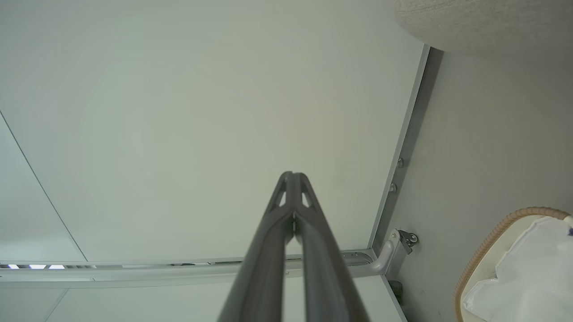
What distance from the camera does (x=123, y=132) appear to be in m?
0.613

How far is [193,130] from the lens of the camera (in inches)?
24.92

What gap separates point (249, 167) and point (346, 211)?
0.409 meters

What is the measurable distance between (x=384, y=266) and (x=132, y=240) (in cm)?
93.2

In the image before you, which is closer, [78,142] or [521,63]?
[521,63]

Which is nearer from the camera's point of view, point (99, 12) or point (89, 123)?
point (99, 12)

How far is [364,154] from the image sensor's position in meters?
0.724

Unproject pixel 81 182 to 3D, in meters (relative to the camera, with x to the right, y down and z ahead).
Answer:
(-0.646, 0.069, 0.668)

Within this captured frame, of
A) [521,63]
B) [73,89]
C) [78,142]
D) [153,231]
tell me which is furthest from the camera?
[153,231]

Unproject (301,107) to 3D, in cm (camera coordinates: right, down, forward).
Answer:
(4.6, -15.4, 63.4)

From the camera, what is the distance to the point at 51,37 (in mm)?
491

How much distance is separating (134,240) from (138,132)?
0.448 m

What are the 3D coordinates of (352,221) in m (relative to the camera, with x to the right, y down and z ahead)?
(0.262, 0.239, 0.861)

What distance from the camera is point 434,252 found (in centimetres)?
65.4

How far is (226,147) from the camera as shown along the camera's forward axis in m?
0.669

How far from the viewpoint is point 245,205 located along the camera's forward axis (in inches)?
30.53

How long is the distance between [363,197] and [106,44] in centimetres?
88.6

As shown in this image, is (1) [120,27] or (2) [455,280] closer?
(1) [120,27]

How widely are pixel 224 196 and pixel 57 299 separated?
0.669 meters

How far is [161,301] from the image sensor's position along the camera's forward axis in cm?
72.6

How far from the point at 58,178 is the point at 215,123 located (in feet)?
1.750

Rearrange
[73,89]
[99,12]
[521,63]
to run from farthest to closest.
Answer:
[73,89] > [99,12] > [521,63]

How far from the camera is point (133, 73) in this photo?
21.64 inches
